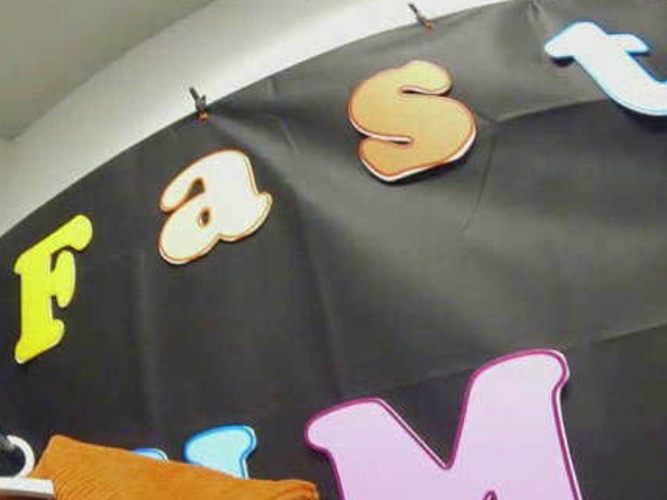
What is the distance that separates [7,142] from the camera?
202.6cm

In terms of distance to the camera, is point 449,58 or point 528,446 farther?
point 449,58

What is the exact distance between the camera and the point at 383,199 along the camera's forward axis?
2.426ft

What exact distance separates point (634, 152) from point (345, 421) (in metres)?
0.60

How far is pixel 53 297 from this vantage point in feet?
3.06

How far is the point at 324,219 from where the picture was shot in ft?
2.49

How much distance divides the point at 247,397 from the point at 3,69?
2.05 m

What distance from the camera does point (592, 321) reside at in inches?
20.95

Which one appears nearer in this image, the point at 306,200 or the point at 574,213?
the point at 574,213

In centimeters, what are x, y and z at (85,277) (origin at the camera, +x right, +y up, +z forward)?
(-49.6, -3.9, 91.9)

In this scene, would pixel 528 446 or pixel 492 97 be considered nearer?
pixel 528 446

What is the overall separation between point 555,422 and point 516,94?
571 millimetres

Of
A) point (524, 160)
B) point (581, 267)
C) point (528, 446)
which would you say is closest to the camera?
point (528, 446)

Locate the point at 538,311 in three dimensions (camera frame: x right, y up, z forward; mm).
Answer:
(247, -72, 564)

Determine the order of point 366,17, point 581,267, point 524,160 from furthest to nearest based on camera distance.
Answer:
point 366,17 → point 524,160 → point 581,267

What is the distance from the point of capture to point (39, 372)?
33.62 inches

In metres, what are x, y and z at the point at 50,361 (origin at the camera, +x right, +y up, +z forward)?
(-0.562, -0.222, 0.853)

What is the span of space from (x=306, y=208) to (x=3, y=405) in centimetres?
79.6

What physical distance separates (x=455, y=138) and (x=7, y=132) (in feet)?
7.26

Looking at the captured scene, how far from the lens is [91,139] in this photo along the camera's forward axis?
5.544 ft

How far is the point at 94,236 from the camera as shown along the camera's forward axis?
96.8 cm

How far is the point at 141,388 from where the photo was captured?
0.74 meters

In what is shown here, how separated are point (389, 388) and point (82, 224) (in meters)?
0.80
